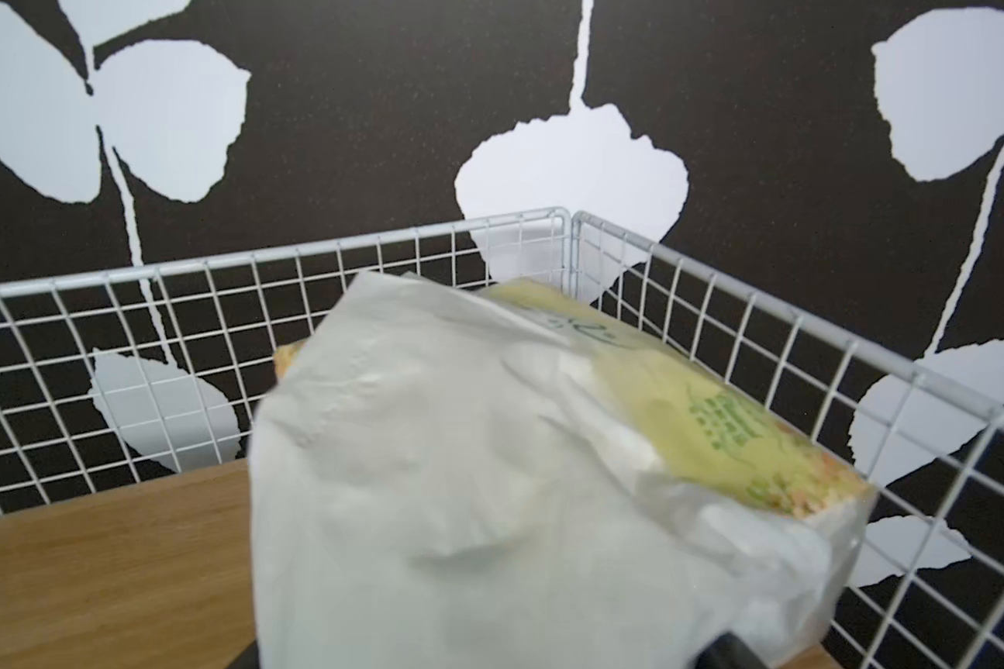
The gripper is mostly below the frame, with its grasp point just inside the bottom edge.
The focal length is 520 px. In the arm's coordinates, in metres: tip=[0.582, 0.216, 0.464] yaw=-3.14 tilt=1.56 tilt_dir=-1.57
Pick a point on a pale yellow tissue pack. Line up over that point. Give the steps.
Pale yellow tissue pack: at (477, 521)
Spot straight below the gripper: (491, 651)
Gap right in the picture ≈ -0.001 m
Gap up in the picture ≈ 0.001 m
Picture right, in the arm's axes = (cos(yaw), sin(yaw)) = (cos(-3.14), sin(-3.14)) = (-1.000, -0.002)
Picture up, in the arm's axes = (-sin(yaw), cos(yaw)) = (0.002, -1.000)
Move = gap right × picture right + gap up × picture up = -0.001 × (-1.000, -0.002) + 0.001 × (0.002, -1.000) = (0.001, -0.001) m
Target = tip + move = (0.582, 0.216) + (0.001, -0.001) = (0.583, 0.215) m
Length of the move = √(0.001² + (-0.001)²) = 0.001 m
Lined up before moving (within 0.02 m)? 0.001 < 0.02, so yes
